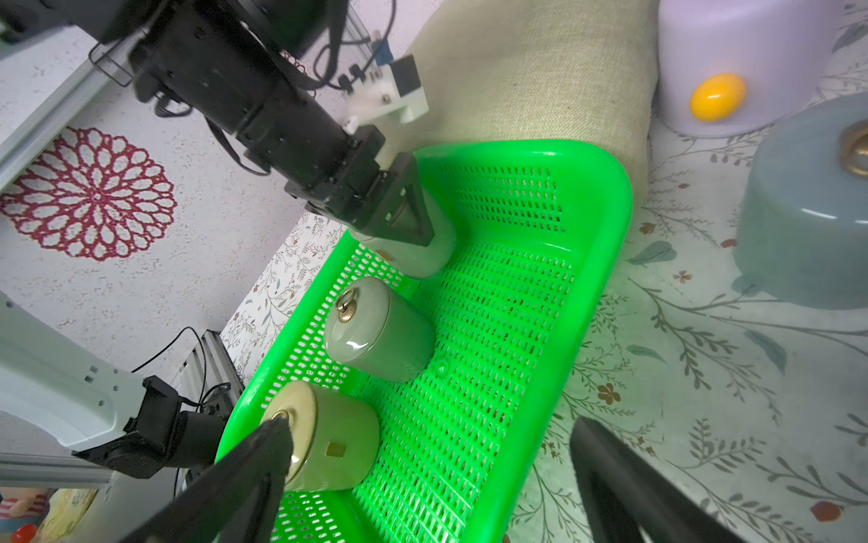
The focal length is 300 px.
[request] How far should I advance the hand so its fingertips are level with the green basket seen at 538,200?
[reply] Approximately 8.5 in.
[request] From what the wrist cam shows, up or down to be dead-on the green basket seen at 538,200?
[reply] Up.
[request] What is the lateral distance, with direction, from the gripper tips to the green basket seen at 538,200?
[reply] Right 3.8 in.
